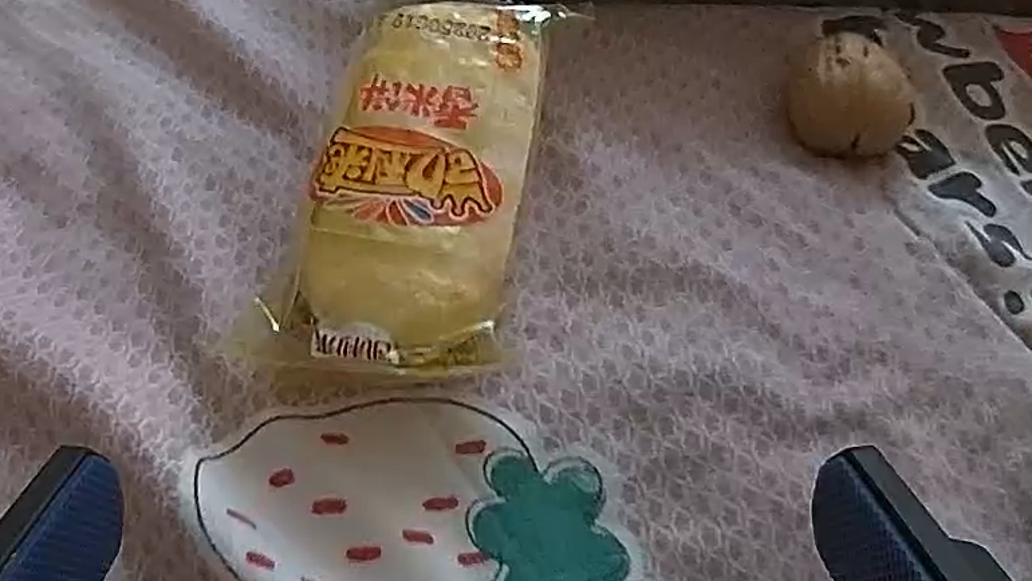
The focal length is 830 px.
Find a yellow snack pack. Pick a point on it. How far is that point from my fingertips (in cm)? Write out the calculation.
Where the fingertips would meet: pixel (474, 429), depth ≈ 13.1 cm
Yellow snack pack: pixel (417, 181), depth ≈ 14.8 cm
Ahead = object depth − fingertip depth = 14.8 − 13.1 = 1.7 cm
Right of the fingertips ≈ -1.0 cm
Down from the fingertips ≈ -4.0 cm
Distance = √(ahead² + right² + down²) = √(1.7² + (-1.0)² + (-4.0)²) = 4.5 cm
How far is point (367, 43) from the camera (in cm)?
16.7
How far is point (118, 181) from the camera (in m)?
0.172
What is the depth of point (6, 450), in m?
0.131
